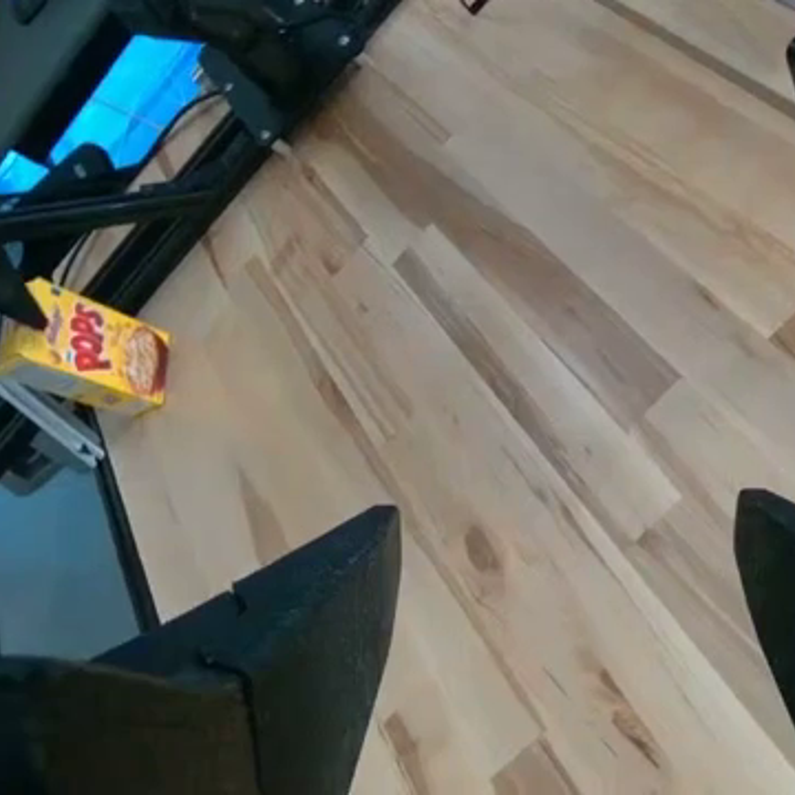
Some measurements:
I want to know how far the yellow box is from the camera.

58.5 centimetres.

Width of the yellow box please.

8.1 centimetres.

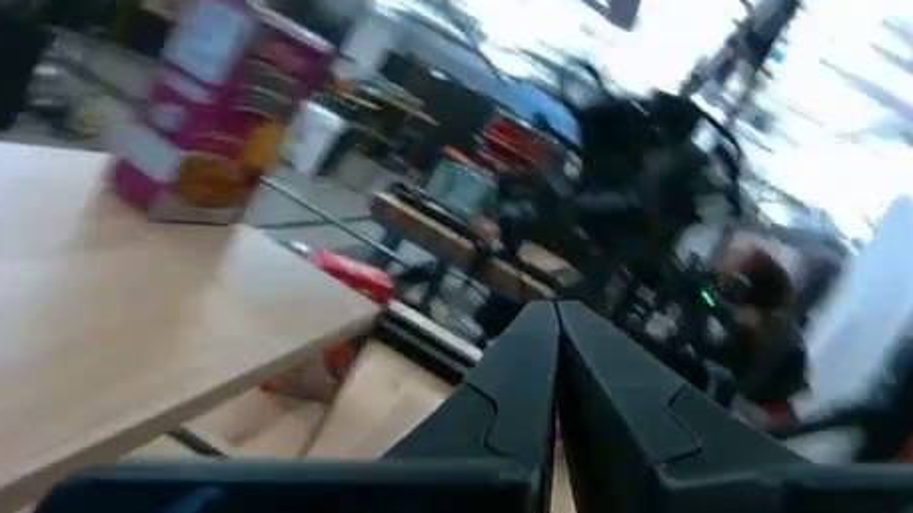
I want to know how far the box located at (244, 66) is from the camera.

34.1 centimetres.

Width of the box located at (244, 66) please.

7.9 centimetres.

